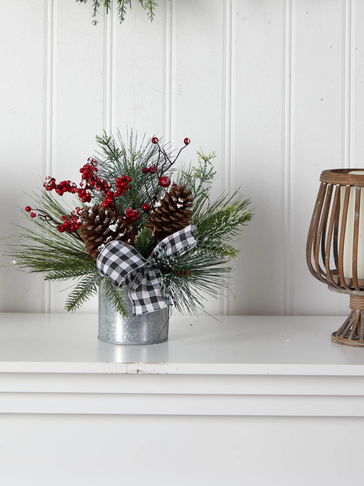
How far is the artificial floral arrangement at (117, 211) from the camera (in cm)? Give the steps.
Edges: (25, 216), (252, 216)
Actual span ≈ 32.2 cm
Span in the image = 252 − 25 = 227 px
Focal length ≈ 1670 px
Distance = focal length × actual span / span in the image = 1670 × 32.2 / 227 = 236.9 cm
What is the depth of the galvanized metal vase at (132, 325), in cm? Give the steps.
Edges: (98, 314), (169, 314)
Actual span ≈ 10.2 cm
Span in the image = 169 − 98 = 71 px
Distance = focal length × actual span / span in the image = 1670 × 10.2 / 71 = 239.9 cm
